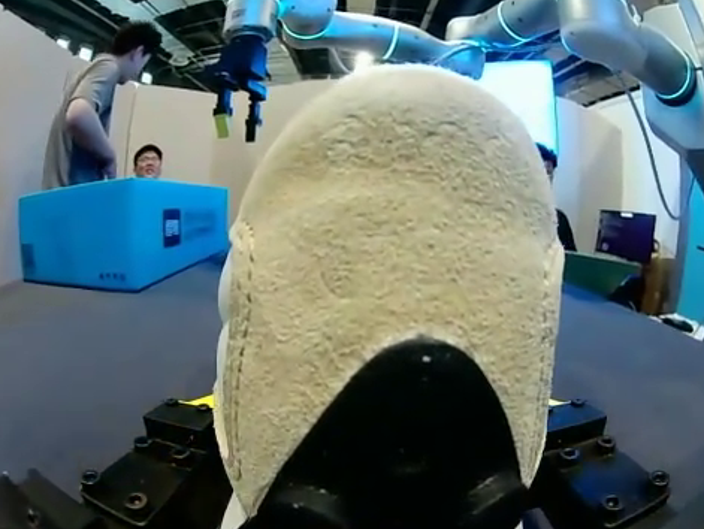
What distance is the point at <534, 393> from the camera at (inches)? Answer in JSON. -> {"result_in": 1.9}
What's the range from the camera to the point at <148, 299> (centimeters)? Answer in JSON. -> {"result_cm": 30.8}
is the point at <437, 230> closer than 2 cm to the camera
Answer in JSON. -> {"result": false}
